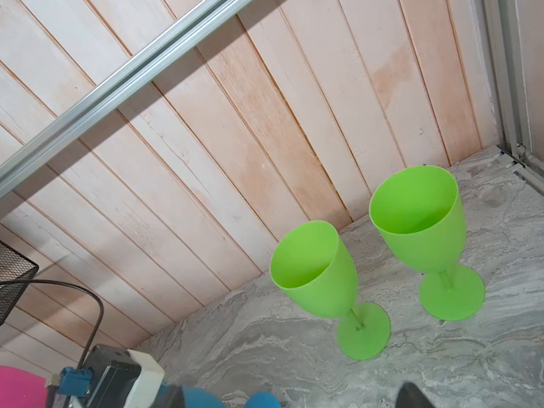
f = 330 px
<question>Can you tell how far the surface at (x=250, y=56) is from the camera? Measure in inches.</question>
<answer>About 17.8 in.</answer>
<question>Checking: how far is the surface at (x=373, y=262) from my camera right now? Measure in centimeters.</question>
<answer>I'd say 49.4 cm.</answer>
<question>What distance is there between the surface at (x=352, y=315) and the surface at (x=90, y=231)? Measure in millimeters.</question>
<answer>Roughly 456 mm.</answer>
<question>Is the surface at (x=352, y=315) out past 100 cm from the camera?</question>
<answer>No.</answer>
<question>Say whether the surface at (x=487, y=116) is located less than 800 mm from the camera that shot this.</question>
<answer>Yes.</answer>
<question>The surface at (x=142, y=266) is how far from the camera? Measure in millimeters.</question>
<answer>Somewhere near 627 mm.</answer>
